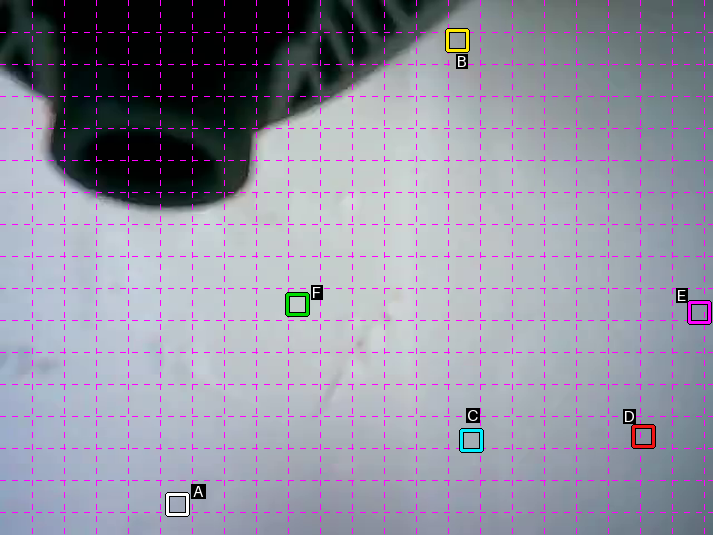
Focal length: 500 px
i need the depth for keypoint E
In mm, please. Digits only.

239

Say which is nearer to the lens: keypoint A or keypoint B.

keypoint B

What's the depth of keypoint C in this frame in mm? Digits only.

251

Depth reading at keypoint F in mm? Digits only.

229

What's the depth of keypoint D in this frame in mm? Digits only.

255

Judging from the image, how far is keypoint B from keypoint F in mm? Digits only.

129

